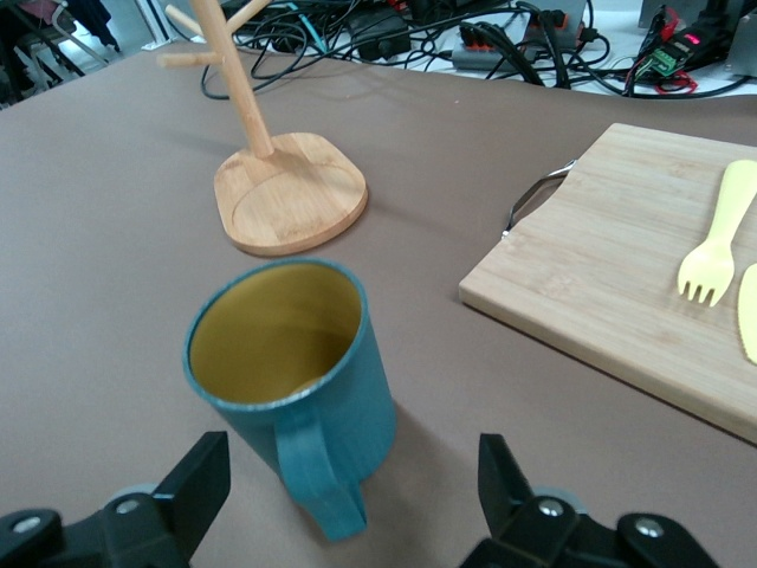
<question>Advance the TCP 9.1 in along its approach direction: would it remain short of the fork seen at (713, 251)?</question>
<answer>No</answer>
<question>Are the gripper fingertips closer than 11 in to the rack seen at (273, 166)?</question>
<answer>No</answer>
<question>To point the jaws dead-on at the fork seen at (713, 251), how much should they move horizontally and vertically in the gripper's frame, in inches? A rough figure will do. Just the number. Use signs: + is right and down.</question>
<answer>[8, -3]</answer>
